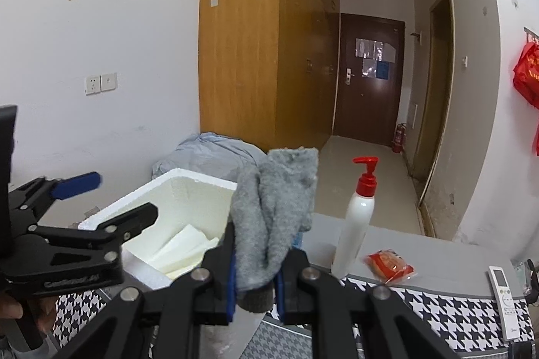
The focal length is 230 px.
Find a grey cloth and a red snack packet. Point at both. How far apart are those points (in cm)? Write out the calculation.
Grey cloth: at (272, 202), depth ≈ 10.6 cm
Red snack packet: at (386, 265), depth ≈ 32.6 cm
Difference across the image ≈ 26.1 cm
Depth difference = 32.6 − 10.6 = 22.0 cm
Total distance = √(difference across the image² + depth difference²) = √(26.1² + 22.0²) = 34.1 cm
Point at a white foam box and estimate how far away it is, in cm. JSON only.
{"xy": [187, 197], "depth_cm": 32.0}
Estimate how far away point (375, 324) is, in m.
0.05
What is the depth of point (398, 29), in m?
2.58
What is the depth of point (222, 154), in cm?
141.7
